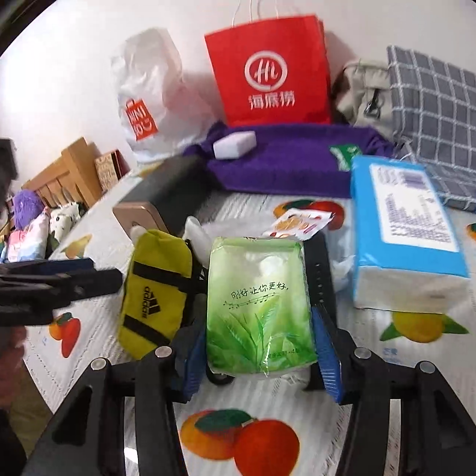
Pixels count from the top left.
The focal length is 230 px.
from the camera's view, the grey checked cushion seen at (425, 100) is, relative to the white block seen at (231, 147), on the right.
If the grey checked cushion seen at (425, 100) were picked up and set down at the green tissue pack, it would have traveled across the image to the left.
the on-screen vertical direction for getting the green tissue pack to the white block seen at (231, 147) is up
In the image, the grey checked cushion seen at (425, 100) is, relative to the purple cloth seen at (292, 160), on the right.
